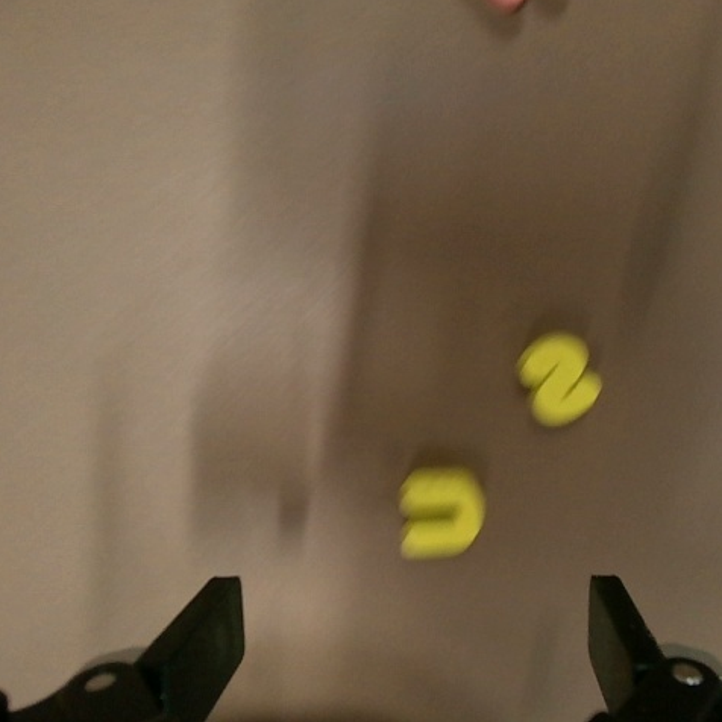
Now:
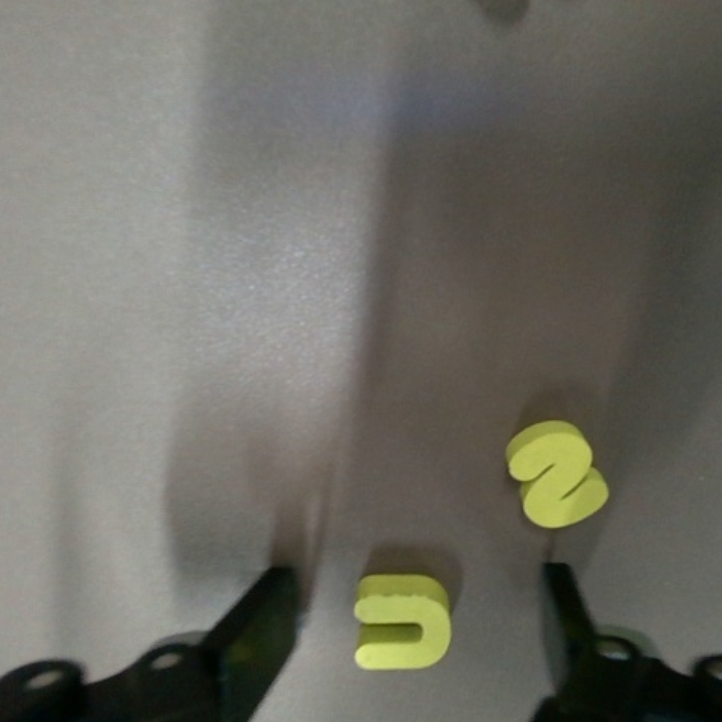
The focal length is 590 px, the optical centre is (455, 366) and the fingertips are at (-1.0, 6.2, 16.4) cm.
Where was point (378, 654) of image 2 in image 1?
[420, 541]
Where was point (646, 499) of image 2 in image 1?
[630, 395]
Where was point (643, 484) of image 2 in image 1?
[631, 381]
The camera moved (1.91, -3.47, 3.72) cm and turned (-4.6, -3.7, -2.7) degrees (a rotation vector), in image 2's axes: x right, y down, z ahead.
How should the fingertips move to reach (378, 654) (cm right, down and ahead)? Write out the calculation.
Match in image 1: (420, 541)
Lens distortion: small
With the camera's turn undone = (420, 541) rotated by (4.6, 3.7, 2.7) degrees = (452, 489)
Disparity in y = 489 - 654 = -165 px
Pixels from centre = 489 - 366 = 123 px
Depth = (focal length * move down - pixels from centre * move ahead) / disparity = (590 * (-3.47) - 123 * 3.72) / (-165) = (-2047.3 - 457.56) / (-165) = -2504.86 / (-165) = 15.2 cm
Right of the camera = (x - centre x) * depth / focal length = (378 - 455) * 15.2 / 590 = -2.0 cm
Down from the camera = (y - centre y) * depth / focal length = (654 - 366) * 15.2 / 590 = 7.4 cm
From the fingertips = (right, down, depth) - fingertips = (-2.0, 7.4, 15.2) - (-1.0, 6.2, 16.4) = (-1.0, 1.2, -1.2) cm
Is that point where the fingertips would close? maybe
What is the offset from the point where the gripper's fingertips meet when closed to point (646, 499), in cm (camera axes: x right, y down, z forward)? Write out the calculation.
Match in image 1: (630, 395)
Lens distortion: small
With the camera's turn undone = (630, 395) rotated by (4.6, 3.7, 2.7) degrees = (672, 357)
Disparity in y = 357 - 499 = -142 px
Pixels from centre = 357 - 366 = -9 px
Depth = (focal length * move down - pixels from centre * move ahead) / disparity = (590 * (-3.47) - (-9) * 3.72) / (-142) = (-2047.3 - (-33.48)) / (-142) = -2013.82 / (-142) = 14.2 cm
Right of the camera = (x - centre x) * depth / focal length = (646 - 455) * 14.2 / 590 = 4.6 cm
Down from the camera = (y - centre y) * depth / focal length = (499 - 366) * 14.2 / 590 = 3.2 cm
From the fingertips = (right, down, depth) - fingertips = (4.6, 3.2, 14.2) - (-1.0, 6.2, 16.4) = (5.6, -3.0, -2.2) cm
Is that point where the fingertips would close? no
